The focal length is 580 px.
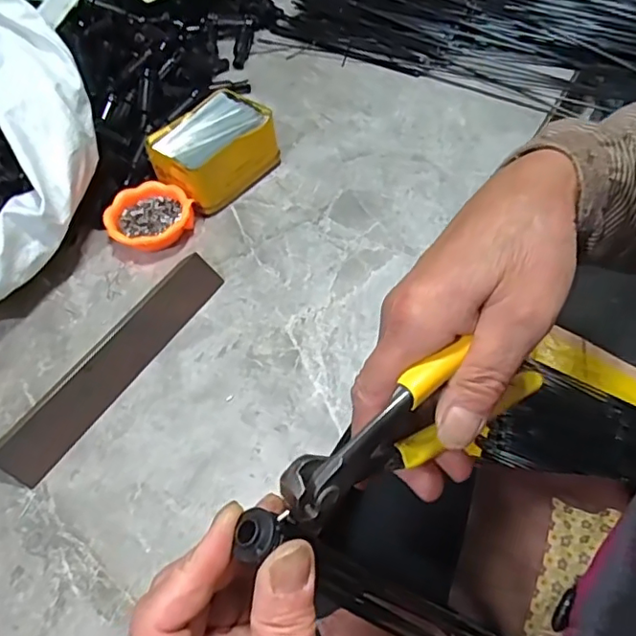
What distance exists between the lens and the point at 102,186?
0.567 meters

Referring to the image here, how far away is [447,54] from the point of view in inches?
27.36

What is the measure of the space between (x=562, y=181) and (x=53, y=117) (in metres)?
0.440

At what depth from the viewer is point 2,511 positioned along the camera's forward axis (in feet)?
1.335

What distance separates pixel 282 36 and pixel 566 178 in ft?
2.029

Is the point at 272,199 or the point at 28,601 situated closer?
the point at 28,601

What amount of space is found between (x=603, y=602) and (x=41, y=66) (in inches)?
22.62

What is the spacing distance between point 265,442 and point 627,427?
1030 millimetres

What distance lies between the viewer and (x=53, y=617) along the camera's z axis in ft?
1.205

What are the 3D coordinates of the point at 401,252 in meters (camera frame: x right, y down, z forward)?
(0.076, -0.060, 0.522)

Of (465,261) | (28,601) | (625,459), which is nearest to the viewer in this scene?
(465,261)

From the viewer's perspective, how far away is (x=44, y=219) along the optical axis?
1.570ft

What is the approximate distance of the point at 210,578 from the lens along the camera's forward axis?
205 millimetres

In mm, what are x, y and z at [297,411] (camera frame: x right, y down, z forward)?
(-15, 70, 435)

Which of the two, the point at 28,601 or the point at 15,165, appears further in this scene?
the point at 15,165

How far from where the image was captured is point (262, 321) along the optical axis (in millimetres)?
488

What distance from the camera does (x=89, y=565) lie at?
38.4 centimetres

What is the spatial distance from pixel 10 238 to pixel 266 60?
42.2 cm

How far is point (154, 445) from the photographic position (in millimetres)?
429

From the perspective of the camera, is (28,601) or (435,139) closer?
(28,601)

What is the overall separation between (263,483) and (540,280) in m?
0.256

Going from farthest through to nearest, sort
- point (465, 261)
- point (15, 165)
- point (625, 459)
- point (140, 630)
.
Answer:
point (625, 459), point (15, 165), point (465, 261), point (140, 630)

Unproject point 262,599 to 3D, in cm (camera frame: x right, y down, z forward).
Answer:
(-1.9, 9.8, 20.5)
